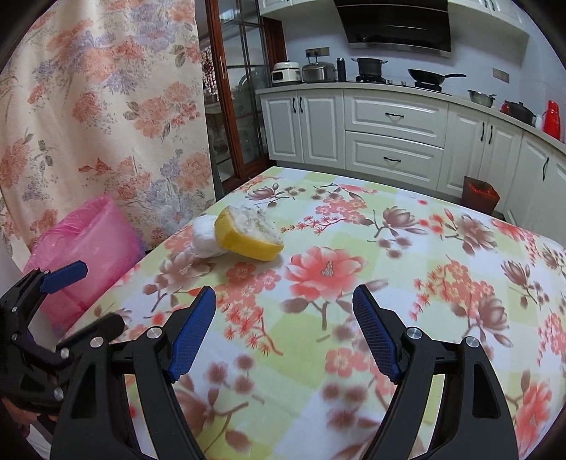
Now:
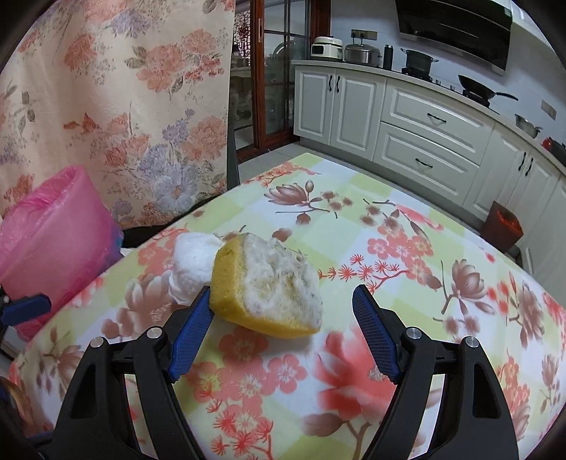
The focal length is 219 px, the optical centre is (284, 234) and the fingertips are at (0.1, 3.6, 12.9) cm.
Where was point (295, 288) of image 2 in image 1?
[261, 226]
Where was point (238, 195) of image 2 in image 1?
[226, 200]
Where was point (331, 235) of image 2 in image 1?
[291, 209]
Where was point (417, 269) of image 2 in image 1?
[353, 216]
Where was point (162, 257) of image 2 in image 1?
[182, 242]
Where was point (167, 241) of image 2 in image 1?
[184, 233]
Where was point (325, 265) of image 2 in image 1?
[287, 224]
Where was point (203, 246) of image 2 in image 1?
[210, 219]
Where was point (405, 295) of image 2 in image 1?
[343, 231]
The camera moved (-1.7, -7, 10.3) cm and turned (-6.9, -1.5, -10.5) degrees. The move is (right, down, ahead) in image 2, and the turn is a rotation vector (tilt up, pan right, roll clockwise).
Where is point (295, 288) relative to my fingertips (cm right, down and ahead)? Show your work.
Match in image 1: (261, 226)
Lens distortion: small
With the camera's turn undone = (261, 226) rotated by (6.9, 1.5, 10.5) degrees = (271, 196)
Parallax in y = 196 - 288 = -92 px
Pixels from centre = 196 - 234 = -38 px
Depth = (focal length · move down - pixels from centre · move ahead) / parallax = (219 · (-7) - (-38) · 10.3) / (-92) = (-1533 - (-391.4)) / (-92) = -1141.6 / (-92) = 12.4 cm
Right of the camera = (x - centre x) · depth / focal length = (295 - 284) · 12.4 / 219 = 0.6 cm
Down from the camera = (y - centre y) · depth / focal length = (288 - 234) · 12.4 / 219 = 3.1 cm
From the fingertips = (right, down, depth) - fingertips = (0.6, 3.1, 12.4) - (0.1, 3.6, 12.9) = (0.5, -0.5, -0.5) cm
Between the fingers? yes
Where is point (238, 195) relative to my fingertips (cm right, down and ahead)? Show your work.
Match in image 1: (226, 200)
Lens distortion: small
With the camera's turn undone = (226, 200) rotated by (6.9, 1.5, 10.5) degrees = (240, 163)
Parallax in y = 163 - 195 = -32 px
Pixels from centre = 163 - 234 = -71 px
Depth = (focal length · move down - pixels from centre · move ahead) / parallax = (219 · (-7) - (-71) · 10.3) / (-32) = (-1533 - (-731.3)) / (-32) = -801.7 / (-32) = 25.1 cm
Right of the camera = (x - centre x) · depth / focal length = (238 - 284) · 25.1 / 219 = -5.3 cm
Down from the camera = (y - centre y) · depth / focal length = (195 - 234) · 25.1 / 219 = -4.5 cm
From the fingertips = (right, down, depth) - fingertips = (-5.3, -4.5, 25.1) - (0.1, 3.6, 12.9) = (-5.4, -8.1, 12.2) cm
Between the fingers? no
